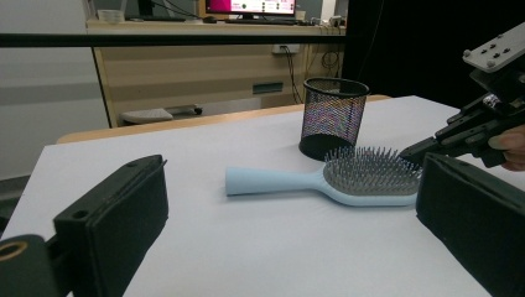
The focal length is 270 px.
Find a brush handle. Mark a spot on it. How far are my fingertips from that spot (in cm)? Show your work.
Where the fingertips would meet: pixel (285, 166), depth ≈ 11.4 cm
Brush handle: pixel (248, 181), depth ≈ 29.1 cm
Forward = object depth − fingertip depth = 29.1 − 11.4 = 17.7 cm
Right of the fingertips ≈ -2.5 cm
Down from the fingertips ≈ 2.8 cm
Distance = √(forward² + right² + down²) = √(17.7² + (-2.5)² + 2.8²) = 18.1 cm
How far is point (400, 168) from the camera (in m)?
0.297
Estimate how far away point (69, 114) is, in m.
1.225
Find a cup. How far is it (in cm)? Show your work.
Position in the image: (336, 95)
Edges: (303, 117), (360, 121)
Span in pixels = √((360 − 303)² + (121 − 117)²) = 57 px
Actual span ≈ 7.6 cm
Distance from the camera = focal length × actual span ÷ span in pixels = 270 × 7.6 ÷ 57 = 36.0 cm
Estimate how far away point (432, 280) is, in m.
0.210
